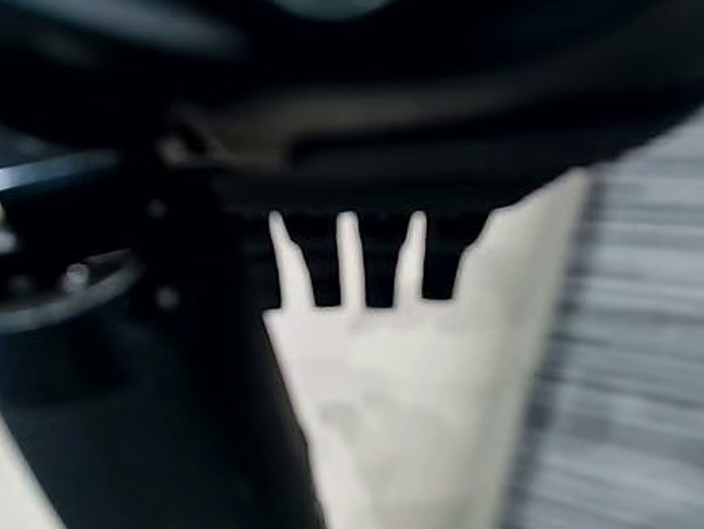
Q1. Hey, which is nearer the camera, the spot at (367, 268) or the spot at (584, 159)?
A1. spot at (584, 159)

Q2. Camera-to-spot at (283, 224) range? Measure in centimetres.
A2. 10.6

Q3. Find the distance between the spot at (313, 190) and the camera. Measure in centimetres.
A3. 7.4

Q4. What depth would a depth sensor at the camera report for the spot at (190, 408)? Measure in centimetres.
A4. 7.0

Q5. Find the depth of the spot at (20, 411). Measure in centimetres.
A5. 6.7

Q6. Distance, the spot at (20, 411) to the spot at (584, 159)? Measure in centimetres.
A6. 8.2

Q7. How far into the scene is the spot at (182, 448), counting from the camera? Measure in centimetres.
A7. 7.1

